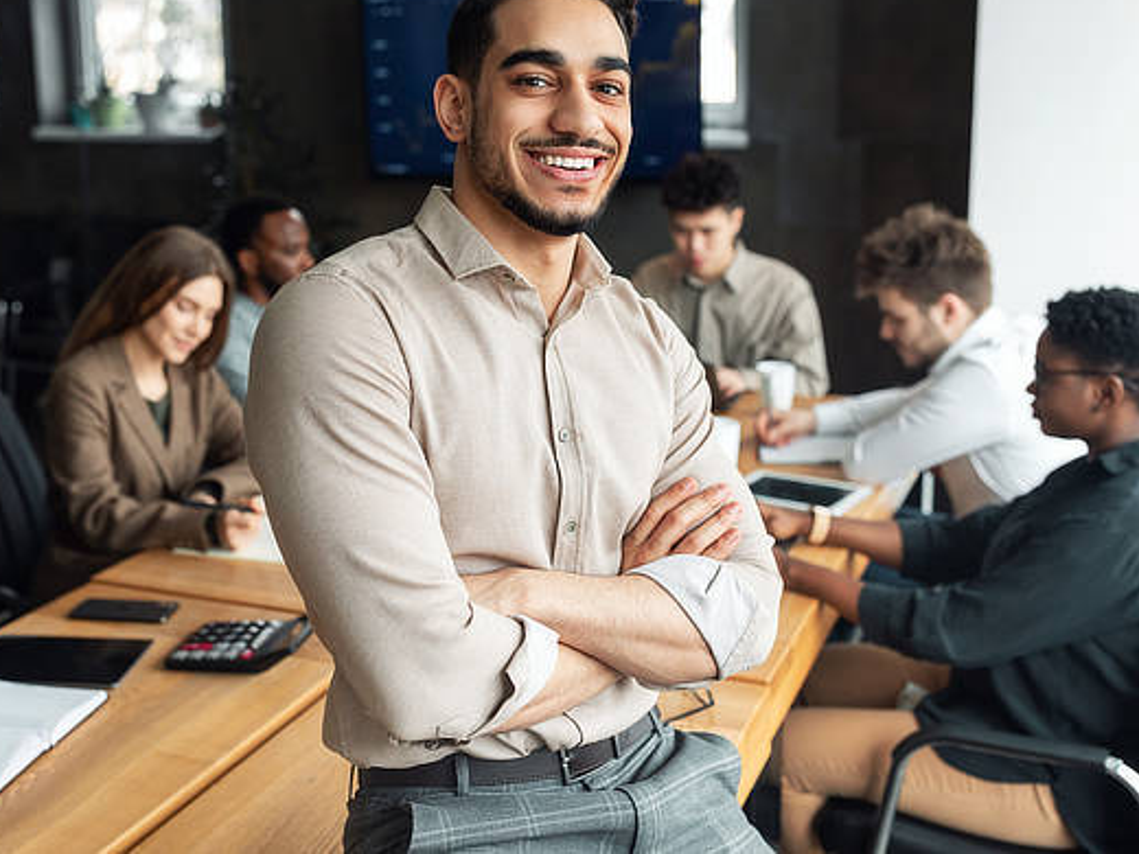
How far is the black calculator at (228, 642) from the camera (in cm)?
179.9
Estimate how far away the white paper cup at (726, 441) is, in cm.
256.1
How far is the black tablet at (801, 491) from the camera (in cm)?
268.8
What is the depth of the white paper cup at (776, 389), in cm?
307.6
